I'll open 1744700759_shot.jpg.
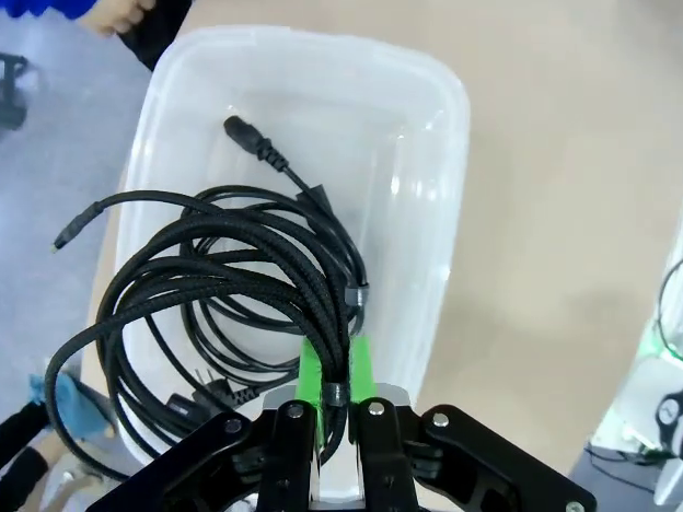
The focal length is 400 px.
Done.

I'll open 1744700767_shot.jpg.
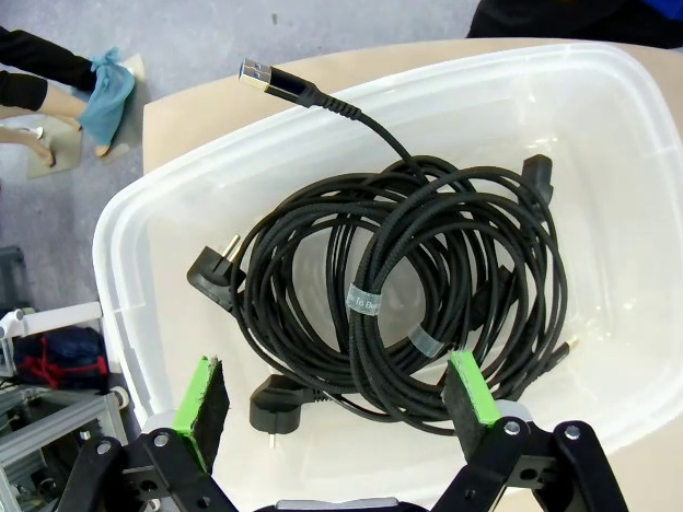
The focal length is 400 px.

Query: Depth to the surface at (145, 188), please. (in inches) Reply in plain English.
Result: The depth of the surface at (145, 188) is 7.7 inches.
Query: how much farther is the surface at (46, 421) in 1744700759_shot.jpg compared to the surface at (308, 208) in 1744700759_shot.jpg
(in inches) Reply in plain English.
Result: The surface at (46, 421) in 1744700759_shot.jpg is farther from the camera than the surface at (308, 208) in 1744700759_shot.jpg by 31.9 inches.
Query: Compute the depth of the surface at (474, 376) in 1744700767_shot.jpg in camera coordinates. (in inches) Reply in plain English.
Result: The surface at (474, 376) in 1744700767_shot.jpg has a depth from the camera of 4.6 inches.
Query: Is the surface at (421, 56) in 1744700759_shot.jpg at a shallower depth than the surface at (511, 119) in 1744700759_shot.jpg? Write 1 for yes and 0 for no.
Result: 1
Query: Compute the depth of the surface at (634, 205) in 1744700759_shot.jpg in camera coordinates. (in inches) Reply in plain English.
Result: The distance between the lens and the surface at (634, 205) in 1744700759_shot.jpg is 13.9 inches.
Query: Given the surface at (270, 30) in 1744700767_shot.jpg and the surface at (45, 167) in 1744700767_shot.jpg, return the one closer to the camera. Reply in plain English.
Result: Of the surface at (45, 167) in 1744700767_shot.jpg and the surface at (270, 30) in 1744700767_shot.jpg, the one nearer the lens is the surface at (270, 30) in 1744700767_shot.jpg.
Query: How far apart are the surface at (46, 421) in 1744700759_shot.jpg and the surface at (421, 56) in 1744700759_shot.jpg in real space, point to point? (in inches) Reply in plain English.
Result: The surface at (46, 421) in 1744700759_shot.jpg and the surface at (421, 56) in 1744700759_shot.jpg are 65.3 inches apart.
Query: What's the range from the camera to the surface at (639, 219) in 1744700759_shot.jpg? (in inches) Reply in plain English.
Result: Seen from the camera, the surface at (639, 219) in 1744700759_shot.jpg lies at a depth of 14.0 inches.
